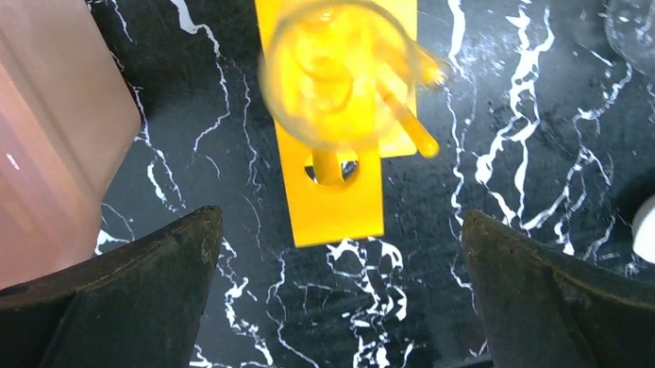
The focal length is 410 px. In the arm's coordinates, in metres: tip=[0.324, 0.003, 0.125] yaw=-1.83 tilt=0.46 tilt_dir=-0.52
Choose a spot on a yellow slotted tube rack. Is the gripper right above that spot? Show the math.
Yellow slotted tube rack: at (341, 192)
Spot straight below the gripper: (335, 194)
Error right in the image ≈ 0.003 m
Error up in the image ≈ 0.002 m
Image right, in the arm's axes = (cos(yaw), sin(yaw)) = (cos(-1.83), sin(-1.83)) = (-0.256, -0.967)
Image up, in the arm's axes = (-sin(yaw), cos(yaw)) = (0.967, -0.256)
Move = error right × image right + error up × image up = 0.003 × (-0.256, -0.967) + 0.002 × (0.967, -0.256) = (0.001, -0.003) m
New position = tip + move = (0.324, 0.003) + (0.001, -0.003) = (0.325, 0.000) m
Length of the move = √(0.001² + (-0.003)²) = 0.003 m
Lined up (within 0.02 m)? 0.003 < 0.02, so yes
